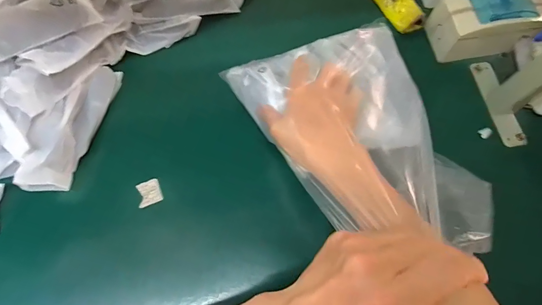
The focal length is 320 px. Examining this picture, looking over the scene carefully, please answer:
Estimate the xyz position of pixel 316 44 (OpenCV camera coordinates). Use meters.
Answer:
(0.059, -0.137, 0.406)

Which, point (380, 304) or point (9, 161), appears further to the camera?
point (9, 161)

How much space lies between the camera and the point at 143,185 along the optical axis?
0.404 m

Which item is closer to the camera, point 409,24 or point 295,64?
point 295,64

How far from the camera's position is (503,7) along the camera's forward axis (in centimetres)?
40.3

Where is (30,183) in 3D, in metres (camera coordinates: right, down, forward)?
(-0.260, 0.034, 0.364)

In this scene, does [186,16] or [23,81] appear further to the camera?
[186,16]

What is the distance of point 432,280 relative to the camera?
15.1cm

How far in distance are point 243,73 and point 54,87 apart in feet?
0.724

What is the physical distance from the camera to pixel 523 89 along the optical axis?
1.239 ft

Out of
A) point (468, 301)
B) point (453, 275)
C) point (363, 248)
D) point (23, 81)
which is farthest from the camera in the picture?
point (23, 81)

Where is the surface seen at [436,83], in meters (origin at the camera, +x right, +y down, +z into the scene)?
(0.254, -0.105, 0.480)

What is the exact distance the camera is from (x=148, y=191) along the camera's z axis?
1.322ft

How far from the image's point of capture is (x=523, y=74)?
376 mm

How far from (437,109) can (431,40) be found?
4.03 inches

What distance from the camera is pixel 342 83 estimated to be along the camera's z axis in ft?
1.115

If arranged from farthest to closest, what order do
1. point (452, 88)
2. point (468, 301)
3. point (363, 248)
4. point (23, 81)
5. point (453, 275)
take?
point (452, 88), point (23, 81), point (468, 301), point (363, 248), point (453, 275)

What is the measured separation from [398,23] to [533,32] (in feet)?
0.594

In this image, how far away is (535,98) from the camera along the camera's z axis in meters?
0.406

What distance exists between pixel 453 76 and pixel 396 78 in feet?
0.485

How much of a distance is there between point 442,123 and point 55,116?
20.64 inches

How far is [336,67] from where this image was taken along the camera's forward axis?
0.342m

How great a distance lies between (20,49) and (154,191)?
0.226 meters
